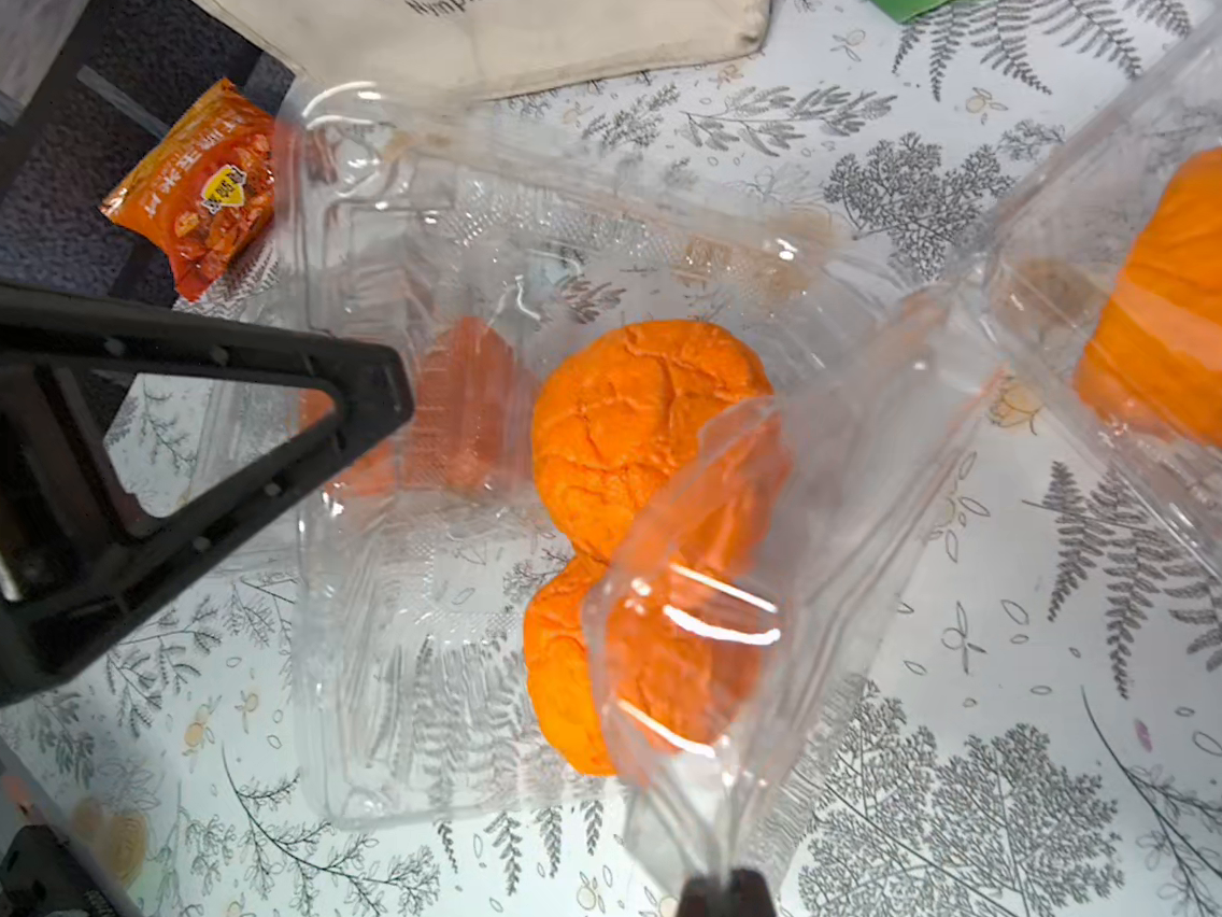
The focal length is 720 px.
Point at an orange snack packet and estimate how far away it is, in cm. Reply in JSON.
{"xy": [192, 195], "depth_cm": 47.1}
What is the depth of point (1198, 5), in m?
0.27
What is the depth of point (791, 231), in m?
0.32
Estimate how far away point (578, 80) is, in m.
0.40
